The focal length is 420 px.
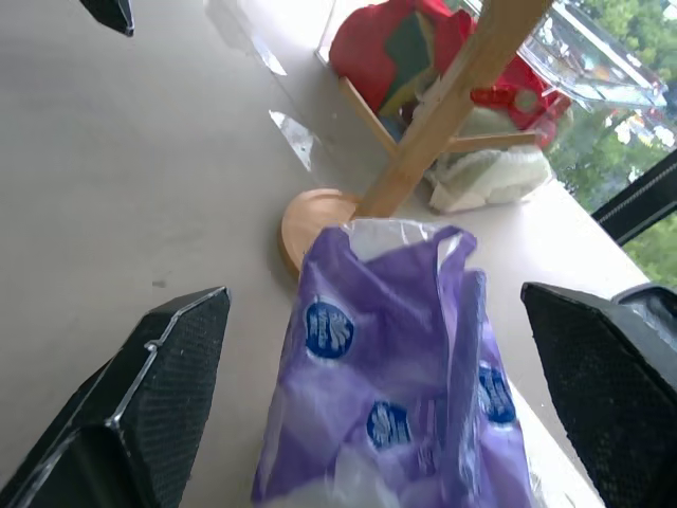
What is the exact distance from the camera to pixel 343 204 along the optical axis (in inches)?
13.85

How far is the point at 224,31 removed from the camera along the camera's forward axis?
0.450 meters

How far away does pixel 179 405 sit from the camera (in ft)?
0.242

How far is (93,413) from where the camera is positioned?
0.058 metres

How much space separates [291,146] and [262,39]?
6.91 inches

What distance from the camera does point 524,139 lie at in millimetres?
361

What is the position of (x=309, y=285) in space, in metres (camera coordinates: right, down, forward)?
(-0.011, 0.014, 0.185)

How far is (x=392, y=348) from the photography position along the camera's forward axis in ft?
0.560

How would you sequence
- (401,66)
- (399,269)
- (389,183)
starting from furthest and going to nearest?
(401,66) > (389,183) > (399,269)

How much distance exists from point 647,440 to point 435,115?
9.11 inches

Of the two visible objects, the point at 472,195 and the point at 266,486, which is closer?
the point at 266,486

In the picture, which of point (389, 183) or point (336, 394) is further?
point (389, 183)

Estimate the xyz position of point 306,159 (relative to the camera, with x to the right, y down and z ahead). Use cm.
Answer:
(-2.4, -8.5, 37.8)

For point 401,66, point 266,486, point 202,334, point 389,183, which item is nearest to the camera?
point 202,334

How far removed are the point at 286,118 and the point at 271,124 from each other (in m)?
0.022

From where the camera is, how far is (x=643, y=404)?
0.063 m

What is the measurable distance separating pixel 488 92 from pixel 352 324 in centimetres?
18.4

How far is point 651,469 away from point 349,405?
0.102m

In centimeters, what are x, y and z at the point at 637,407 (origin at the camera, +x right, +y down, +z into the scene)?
(4.7, 2.4, 6.4)

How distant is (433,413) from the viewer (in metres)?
0.152

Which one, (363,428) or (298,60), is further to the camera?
(298,60)

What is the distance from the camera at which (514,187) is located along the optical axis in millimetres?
463

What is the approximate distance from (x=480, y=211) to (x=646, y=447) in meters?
0.424
